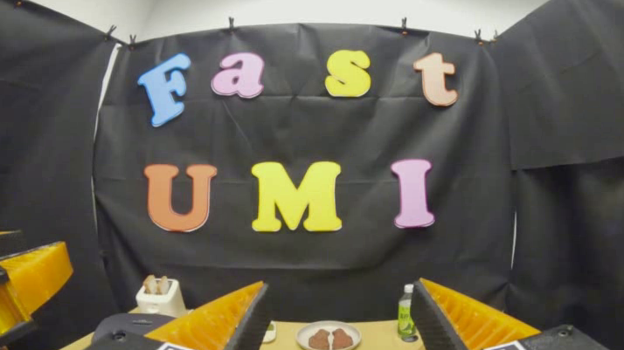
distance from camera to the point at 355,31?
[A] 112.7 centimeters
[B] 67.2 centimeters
[A]
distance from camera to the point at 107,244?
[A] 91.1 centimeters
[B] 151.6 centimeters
[A]
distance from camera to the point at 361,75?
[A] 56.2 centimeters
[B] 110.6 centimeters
[B]
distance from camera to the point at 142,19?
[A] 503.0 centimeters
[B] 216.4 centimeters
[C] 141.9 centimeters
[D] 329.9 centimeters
[C]
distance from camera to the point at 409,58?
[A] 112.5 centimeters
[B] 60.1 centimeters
[A]
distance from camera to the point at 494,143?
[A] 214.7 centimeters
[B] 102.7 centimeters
[B]
